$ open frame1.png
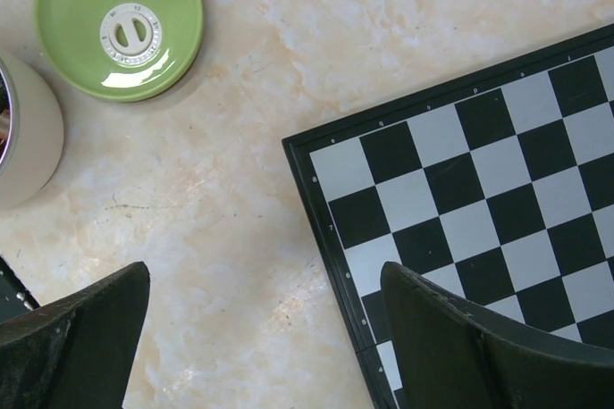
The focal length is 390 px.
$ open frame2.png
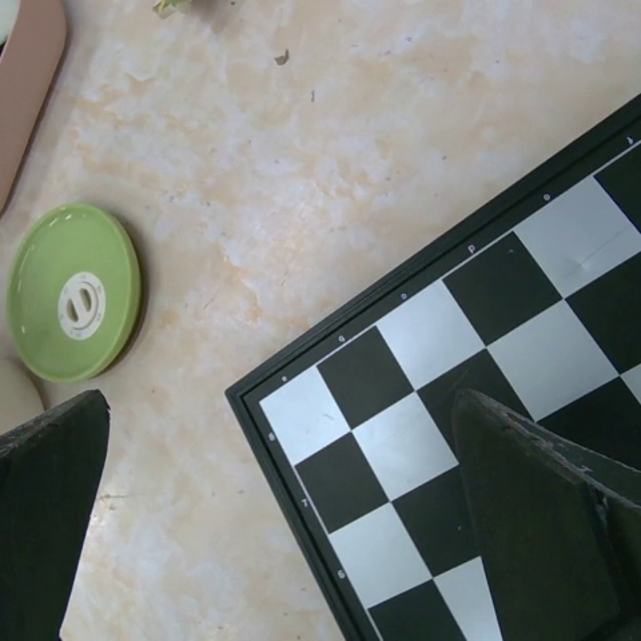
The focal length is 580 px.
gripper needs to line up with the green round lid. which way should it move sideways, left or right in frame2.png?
Left
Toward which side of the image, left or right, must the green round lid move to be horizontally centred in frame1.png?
Right
